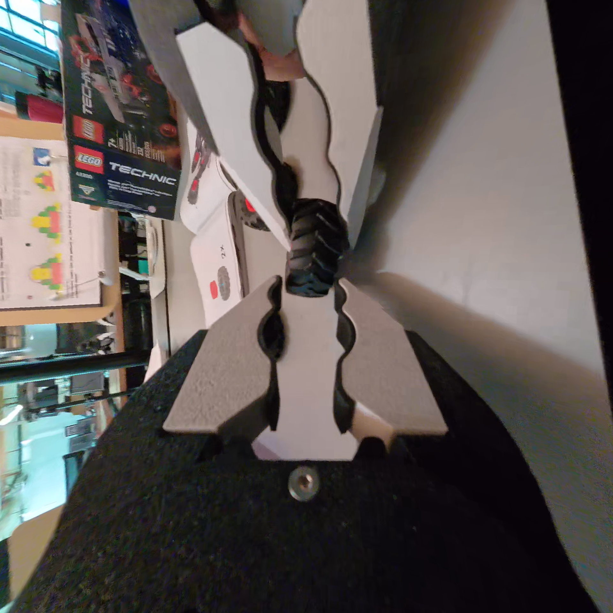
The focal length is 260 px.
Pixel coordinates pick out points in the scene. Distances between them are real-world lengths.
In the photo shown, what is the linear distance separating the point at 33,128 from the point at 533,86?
678mm

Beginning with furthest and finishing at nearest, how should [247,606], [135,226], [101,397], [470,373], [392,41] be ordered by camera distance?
1. [135,226]
2. [101,397]
3. [470,373]
4. [392,41]
5. [247,606]

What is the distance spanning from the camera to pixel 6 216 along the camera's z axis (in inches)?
16.49

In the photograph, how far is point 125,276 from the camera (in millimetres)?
1703

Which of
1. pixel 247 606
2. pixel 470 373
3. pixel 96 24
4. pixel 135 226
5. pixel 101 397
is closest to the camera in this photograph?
pixel 247 606

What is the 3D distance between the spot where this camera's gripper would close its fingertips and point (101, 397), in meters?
1.684

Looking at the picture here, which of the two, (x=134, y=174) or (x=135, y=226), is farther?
(x=135, y=226)

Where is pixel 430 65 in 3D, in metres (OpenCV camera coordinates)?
(0.059, -0.114, 0.122)

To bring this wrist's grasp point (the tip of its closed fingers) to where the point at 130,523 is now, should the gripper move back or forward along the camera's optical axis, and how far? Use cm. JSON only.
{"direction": "back", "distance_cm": 10.8}

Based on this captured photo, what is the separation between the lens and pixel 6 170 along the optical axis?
422mm

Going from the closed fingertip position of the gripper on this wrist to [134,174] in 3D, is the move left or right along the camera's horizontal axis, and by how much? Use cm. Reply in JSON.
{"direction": "left", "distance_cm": 26.7}

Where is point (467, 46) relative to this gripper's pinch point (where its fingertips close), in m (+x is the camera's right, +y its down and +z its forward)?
(0.069, -0.097, -0.042)

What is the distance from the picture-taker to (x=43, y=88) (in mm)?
1772

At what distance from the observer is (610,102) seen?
0.082 m

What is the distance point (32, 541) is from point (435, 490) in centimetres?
208.1

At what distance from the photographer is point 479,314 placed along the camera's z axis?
4.34 inches

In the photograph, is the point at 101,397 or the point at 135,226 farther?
the point at 135,226

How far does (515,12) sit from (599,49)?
0.035 m

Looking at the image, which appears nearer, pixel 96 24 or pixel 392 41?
pixel 392 41

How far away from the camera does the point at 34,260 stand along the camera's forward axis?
1.393 feet

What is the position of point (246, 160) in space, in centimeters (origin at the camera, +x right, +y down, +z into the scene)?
(-2.8, -6.8, 11.9)

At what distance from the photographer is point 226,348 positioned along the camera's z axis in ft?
0.285

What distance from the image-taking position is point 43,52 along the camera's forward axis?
185.26 inches

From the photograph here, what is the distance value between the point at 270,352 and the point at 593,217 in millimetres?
194

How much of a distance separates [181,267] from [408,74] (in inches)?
16.50

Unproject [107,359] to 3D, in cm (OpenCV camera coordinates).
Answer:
(-59.1, 15.9, 76.5)

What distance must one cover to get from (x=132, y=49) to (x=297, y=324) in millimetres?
537
